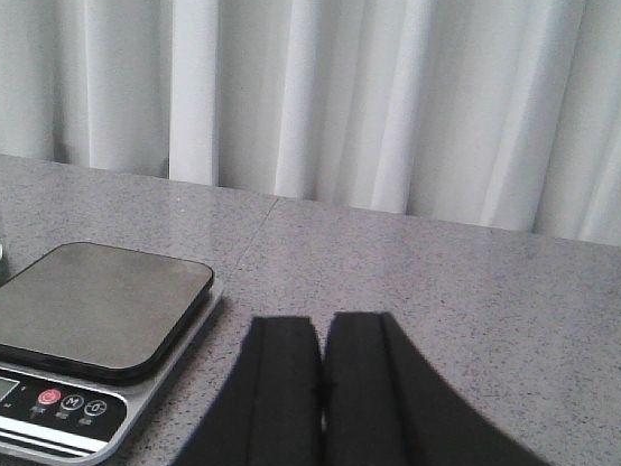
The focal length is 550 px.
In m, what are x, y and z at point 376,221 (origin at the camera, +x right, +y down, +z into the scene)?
(0.082, -0.015, 0.686)

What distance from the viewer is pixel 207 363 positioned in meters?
0.407

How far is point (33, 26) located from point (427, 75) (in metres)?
0.508

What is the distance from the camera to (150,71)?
0.732 m

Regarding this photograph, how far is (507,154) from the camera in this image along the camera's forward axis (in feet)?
2.225

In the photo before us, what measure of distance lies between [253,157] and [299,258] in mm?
235

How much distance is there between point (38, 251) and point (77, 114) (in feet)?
1.005

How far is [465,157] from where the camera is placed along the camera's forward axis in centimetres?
71.1

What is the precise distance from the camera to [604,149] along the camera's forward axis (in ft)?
2.201

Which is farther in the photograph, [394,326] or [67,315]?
[67,315]

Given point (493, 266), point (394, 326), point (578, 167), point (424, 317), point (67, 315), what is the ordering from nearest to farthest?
point (394, 326) → point (67, 315) → point (424, 317) → point (493, 266) → point (578, 167)

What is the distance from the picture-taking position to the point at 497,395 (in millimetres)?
409

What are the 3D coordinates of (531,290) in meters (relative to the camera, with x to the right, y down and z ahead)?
(0.222, 0.057, 0.560)

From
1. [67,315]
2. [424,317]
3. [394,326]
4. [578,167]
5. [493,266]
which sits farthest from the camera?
[578,167]

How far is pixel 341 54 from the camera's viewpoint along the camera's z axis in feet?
2.239

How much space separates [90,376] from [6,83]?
21.49 inches

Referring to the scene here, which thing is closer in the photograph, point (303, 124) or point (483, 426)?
point (483, 426)

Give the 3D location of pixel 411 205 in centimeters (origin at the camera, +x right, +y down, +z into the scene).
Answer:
(13.7, -3.7, 74.2)

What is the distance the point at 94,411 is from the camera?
0.324 meters

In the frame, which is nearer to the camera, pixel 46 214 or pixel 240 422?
pixel 240 422

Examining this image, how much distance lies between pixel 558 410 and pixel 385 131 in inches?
15.45

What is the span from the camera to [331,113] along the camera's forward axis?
71.2cm

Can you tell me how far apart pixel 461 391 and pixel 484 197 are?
1.210 ft
